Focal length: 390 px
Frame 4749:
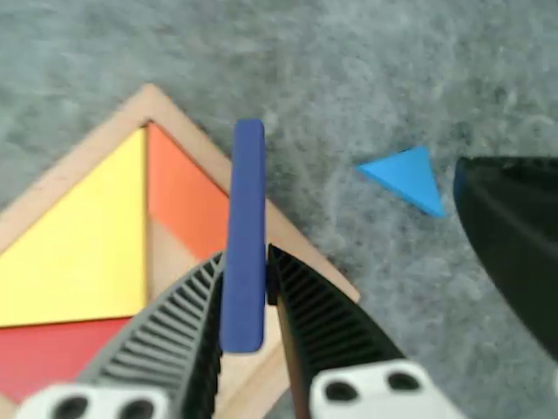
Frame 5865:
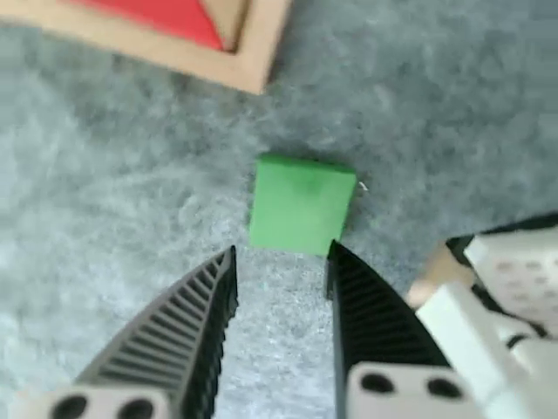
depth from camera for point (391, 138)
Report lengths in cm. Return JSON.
{"answer_cm": 15}
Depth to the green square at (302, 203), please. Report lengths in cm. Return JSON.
{"answer_cm": 15}
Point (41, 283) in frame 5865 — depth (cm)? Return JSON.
{"answer_cm": 17}
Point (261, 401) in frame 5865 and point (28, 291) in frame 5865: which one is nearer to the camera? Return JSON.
{"answer": "point (28, 291) in frame 5865"}
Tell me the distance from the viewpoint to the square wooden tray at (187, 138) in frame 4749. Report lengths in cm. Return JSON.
{"answer_cm": 14}
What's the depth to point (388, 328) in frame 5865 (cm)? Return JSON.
{"answer_cm": 9}
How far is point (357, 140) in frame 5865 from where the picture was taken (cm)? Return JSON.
{"answer_cm": 15}
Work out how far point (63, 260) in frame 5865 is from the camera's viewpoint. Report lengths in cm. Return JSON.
{"answer_cm": 17}
